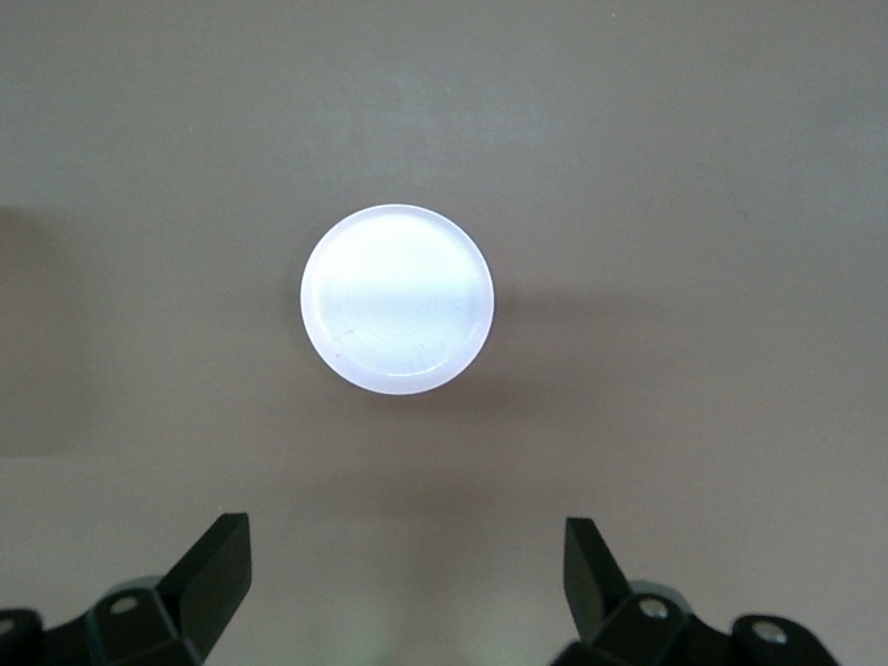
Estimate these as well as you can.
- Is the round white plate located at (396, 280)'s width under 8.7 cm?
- no
